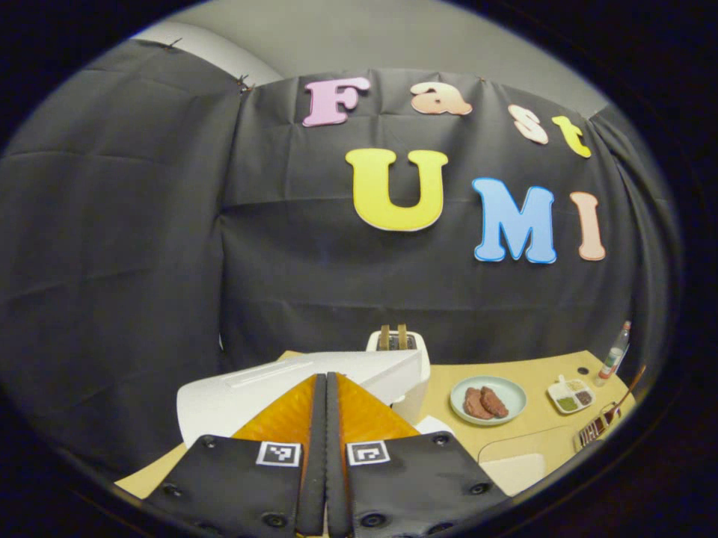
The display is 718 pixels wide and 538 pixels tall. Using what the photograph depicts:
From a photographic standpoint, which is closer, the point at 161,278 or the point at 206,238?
the point at 161,278

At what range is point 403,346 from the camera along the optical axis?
1.606 ft

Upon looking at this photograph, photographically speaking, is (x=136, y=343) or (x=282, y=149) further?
(x=282, y=149)

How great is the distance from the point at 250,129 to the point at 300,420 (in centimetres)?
120.4

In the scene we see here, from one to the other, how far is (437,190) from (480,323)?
20.06 inches

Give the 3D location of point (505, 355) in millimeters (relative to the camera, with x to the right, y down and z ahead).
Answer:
(532, 336, 683)

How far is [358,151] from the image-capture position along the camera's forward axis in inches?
29.55

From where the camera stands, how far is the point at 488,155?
674 mm

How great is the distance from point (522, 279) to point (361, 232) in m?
0.58

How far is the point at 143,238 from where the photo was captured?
0.52 metres

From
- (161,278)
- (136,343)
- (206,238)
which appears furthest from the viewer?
(206,238)

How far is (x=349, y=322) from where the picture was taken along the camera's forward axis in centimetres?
80.0

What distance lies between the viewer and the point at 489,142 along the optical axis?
26.18 inches

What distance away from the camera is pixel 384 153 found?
2.414 ft

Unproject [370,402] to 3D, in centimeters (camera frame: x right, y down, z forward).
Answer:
(0.9, 7.9, 10.8)

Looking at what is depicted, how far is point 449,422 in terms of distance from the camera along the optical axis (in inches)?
15.95

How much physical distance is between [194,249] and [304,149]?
0.61 metres

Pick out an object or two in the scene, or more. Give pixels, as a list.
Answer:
- cooker (241, 393)
